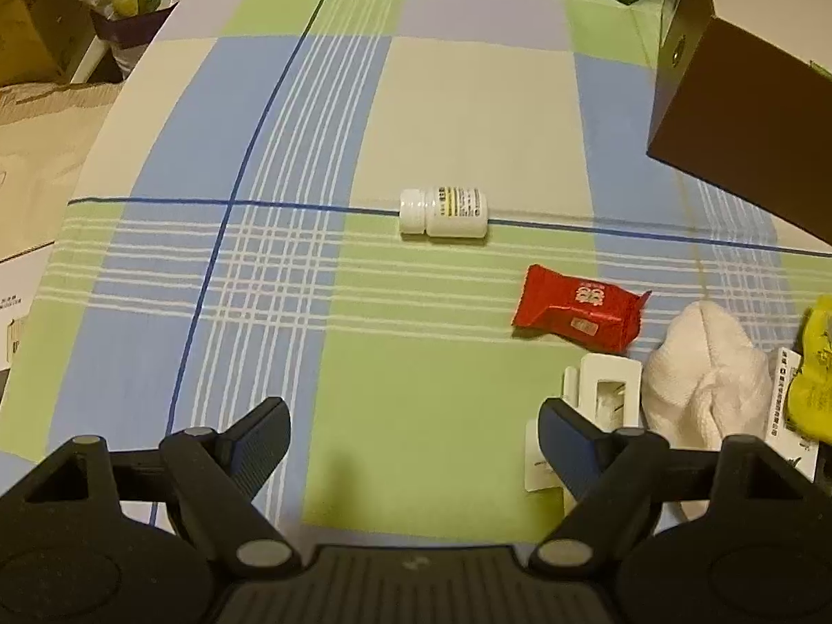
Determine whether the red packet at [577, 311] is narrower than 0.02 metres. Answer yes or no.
No

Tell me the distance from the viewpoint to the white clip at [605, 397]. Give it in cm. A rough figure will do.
Approx. 22 centimetres

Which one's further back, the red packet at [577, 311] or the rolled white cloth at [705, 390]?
The red packet

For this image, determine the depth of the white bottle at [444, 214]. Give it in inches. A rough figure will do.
Approx. 11 inches

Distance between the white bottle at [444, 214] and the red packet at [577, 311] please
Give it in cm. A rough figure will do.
Approx. 9 centimetres

